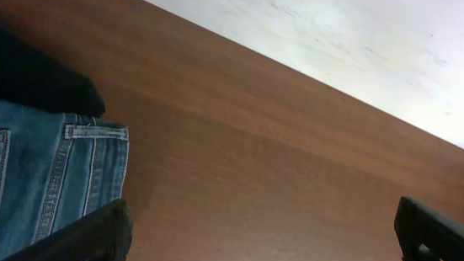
Right now, the black garment at (37,84) is 0.346 m from the gripper tips.
Projected onto the approach axis, the distance from the fingertips to the denim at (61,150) comes to 0.145 m.
The arm's lateral step to align the jaws with the denim is 0.194 m to the left.
